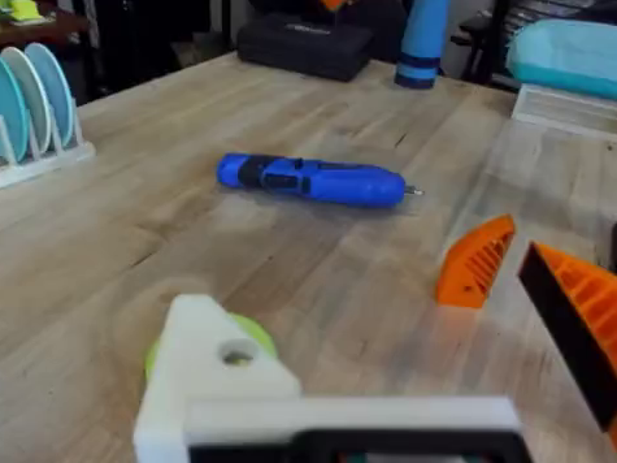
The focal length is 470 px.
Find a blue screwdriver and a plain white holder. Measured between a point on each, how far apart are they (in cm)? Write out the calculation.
Blue screwdriver: pixel (312, 180), depth ≈ 50.0 cm
Plain white holder: pixel (35, 168), depth ≈ 52.1 cm
Difference in the image plane ≈ 30.5 cm
Depth difference = 52.1 - 50.0 = 2.1 cm
Distance = √(difference in the image plane² + depth difference²) = √(30.5² + 2.1²) = 30.6 cm
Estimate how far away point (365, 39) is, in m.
0.895
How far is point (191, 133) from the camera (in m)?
0.638
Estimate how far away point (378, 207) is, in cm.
52.7
